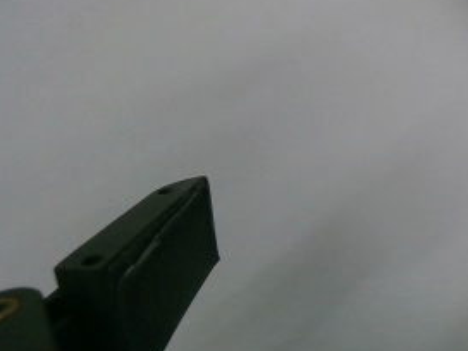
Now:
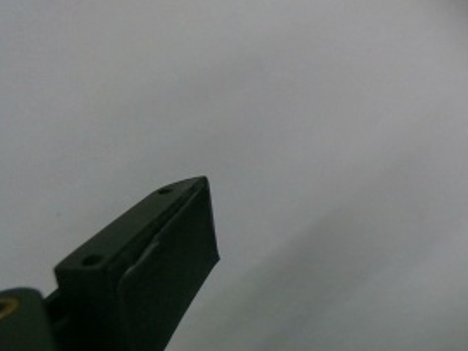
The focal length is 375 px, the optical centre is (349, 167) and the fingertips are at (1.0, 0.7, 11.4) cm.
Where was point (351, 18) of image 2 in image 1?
[368, 19]
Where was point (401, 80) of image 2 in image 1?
[418, 79]
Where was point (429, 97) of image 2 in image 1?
[446, 96]
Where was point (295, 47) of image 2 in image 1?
[310, 49]
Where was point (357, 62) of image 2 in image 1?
[373, 63]
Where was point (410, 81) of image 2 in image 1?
[427, 81]
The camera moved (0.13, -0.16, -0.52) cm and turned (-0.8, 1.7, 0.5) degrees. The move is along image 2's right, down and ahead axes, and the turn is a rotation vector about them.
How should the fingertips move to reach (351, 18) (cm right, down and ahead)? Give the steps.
Same point in image 1: (368, 19)
Lens distortion: small
Corrected for the turn = (368, 19) rotated by (0.8, -1.7, -0.5) degrees = (356, 13)
Parallax in x = 356 - 351 = 5 px, too small to triangulate
Estimated depth ≈ 19.7 cm
Right of the camera = (x - centre x) × depth / focal length = (351 - 349) × 19.7 / 375 = 0.1 cm
Down from the camera = (y - centre y) × depth / focal length = (18 - 167) × 19.7 / 375 = -7.8 cm
Offset = (right, down, depth) - fingertips = (0.1, -7.8, 19.7) - (1.0, 0.7, 11.4) = (-0.9, -8.5, 8.3) cm
Would the fingertips close on that exact spot? no
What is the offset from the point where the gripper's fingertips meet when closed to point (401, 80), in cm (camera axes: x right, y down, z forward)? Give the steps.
Same point in image 1: (418, 79)
Lens distortion: small
Corrected for the turn = (418, 79) rotated by (0.8, -1.7, -0.5) degrees = (406, 73)
Parallax in y = 73 - 80 = -7 px, too small to triangulate
Estimated depth ≈ 18.5 cm
Right of the camera = (x - centre x) × depth / focal length = (401 - 349) × 18.5 / 375 = 2.6 cm
Down from the camera = (y - centre y) × depth / focal length = (80 - 167) × 18.5 / 375 = -4.3 cm
Offset = (right, down, depth) - fingertips = (2.6, -4.3, 18.5) - (1.0, 0.7, 11.4) = (1.6, -5.0, 7.1) cm
Would the fingertips close on that exact spot? no
